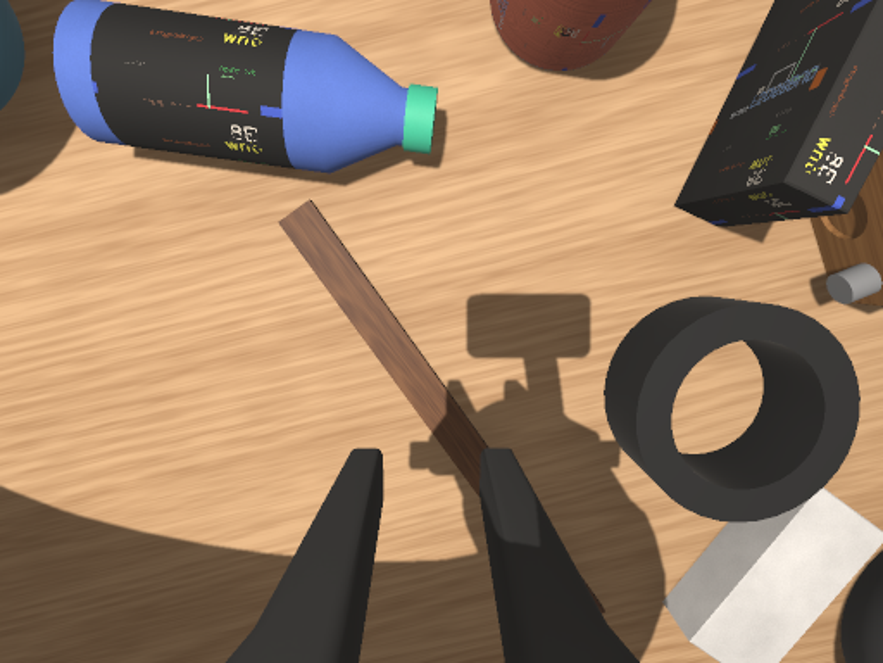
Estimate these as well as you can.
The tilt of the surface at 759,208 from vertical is 0 deg.
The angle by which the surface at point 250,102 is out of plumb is 71 deg.
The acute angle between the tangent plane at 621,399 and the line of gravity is 0 deg.
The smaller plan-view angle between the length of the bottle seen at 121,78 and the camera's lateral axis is 7 deg.
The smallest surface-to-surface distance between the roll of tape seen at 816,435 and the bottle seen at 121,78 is 5.7 inches.
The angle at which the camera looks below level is 82 deg.
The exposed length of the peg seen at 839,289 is 0.6 inches.
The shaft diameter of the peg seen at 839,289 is 0.7 inches.
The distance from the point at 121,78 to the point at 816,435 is 14.1 inches.
